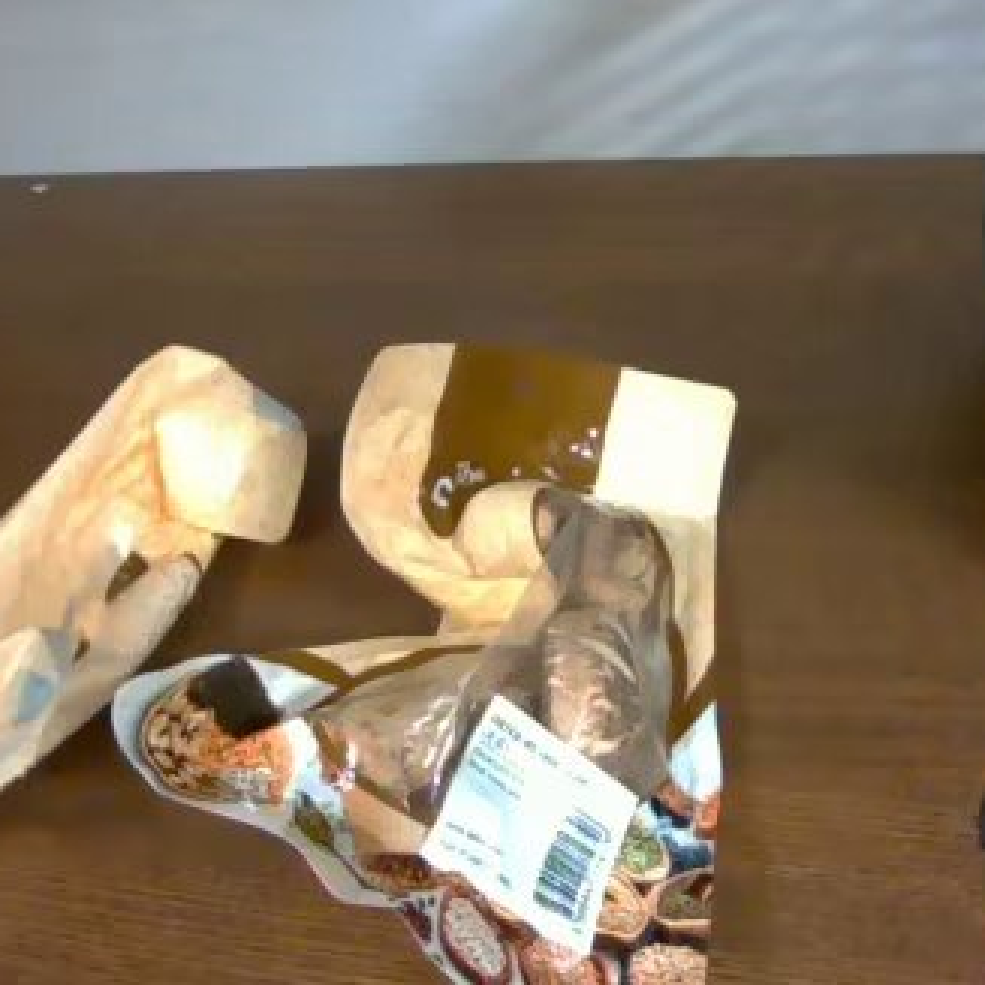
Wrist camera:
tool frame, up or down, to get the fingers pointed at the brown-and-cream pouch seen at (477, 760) down
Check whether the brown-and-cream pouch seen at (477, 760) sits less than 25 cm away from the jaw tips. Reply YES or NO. YES
